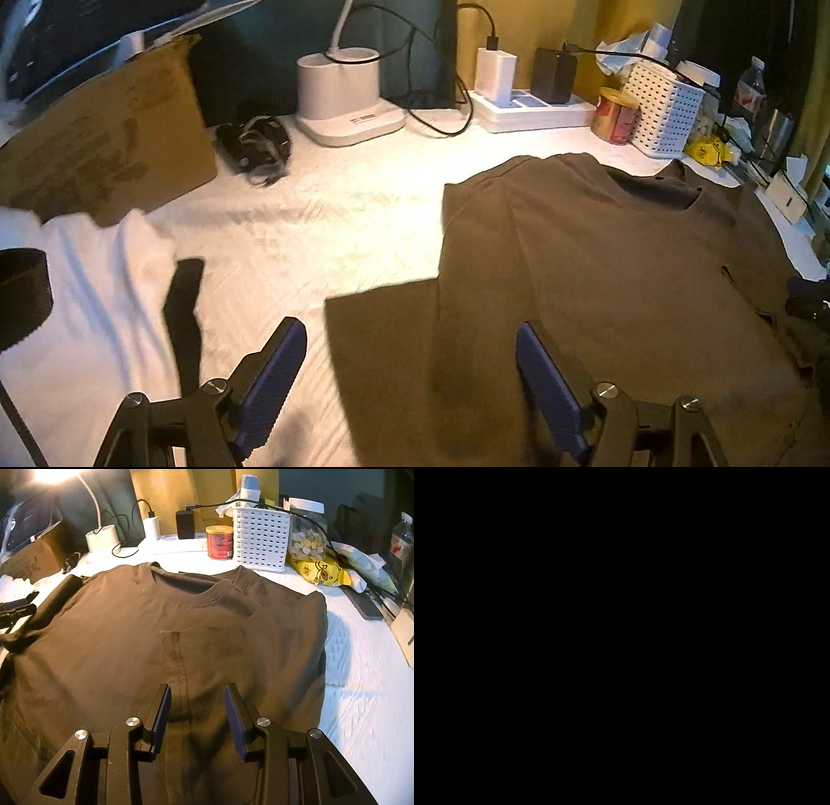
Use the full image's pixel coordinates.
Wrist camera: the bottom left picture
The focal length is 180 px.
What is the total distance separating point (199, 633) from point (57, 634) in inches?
8.49

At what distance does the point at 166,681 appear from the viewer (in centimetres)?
15.8

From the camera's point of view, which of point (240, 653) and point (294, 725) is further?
point (240, 653)

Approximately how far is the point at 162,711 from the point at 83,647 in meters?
0.169

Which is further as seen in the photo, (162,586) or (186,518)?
(186,518)

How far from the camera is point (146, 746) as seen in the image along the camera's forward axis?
2.37 inches

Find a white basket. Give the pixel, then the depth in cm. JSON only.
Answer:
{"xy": [260, 538], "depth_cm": 25.6}

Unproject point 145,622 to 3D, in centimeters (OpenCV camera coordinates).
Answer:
(-7.5, -1.8, 21.2)

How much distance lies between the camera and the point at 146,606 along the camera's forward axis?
232mm

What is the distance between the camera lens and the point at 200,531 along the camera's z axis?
1.222 feet

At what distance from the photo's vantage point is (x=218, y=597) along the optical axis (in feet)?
0.731

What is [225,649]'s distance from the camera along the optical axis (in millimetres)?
178

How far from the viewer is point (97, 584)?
0.284m

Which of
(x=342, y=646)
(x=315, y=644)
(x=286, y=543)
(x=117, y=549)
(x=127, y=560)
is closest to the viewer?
(x=315, y=644)

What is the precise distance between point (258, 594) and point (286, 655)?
10.2 cm

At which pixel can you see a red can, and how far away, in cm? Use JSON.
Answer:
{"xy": [219, 541], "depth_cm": 30.3}

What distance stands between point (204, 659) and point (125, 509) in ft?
1.464

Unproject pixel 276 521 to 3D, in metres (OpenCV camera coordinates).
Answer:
(0.113, -0.182, 0.226)

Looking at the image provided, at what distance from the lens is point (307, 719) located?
4.23 inches

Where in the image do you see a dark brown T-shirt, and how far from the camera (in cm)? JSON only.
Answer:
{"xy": [199, 625], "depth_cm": 20.1}

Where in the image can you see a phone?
(365, 605)
